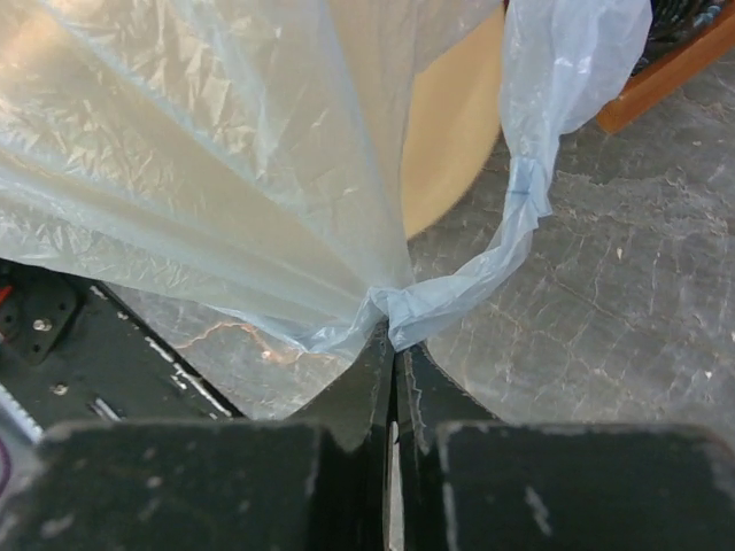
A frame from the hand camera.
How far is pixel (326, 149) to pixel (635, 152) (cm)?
21.3 cm.

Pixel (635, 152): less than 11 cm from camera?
No.

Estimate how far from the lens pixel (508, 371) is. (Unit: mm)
288 mm.

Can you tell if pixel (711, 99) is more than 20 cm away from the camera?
Yes.

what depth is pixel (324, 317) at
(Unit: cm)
15.2 cm.

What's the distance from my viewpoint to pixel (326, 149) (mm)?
150 mm.

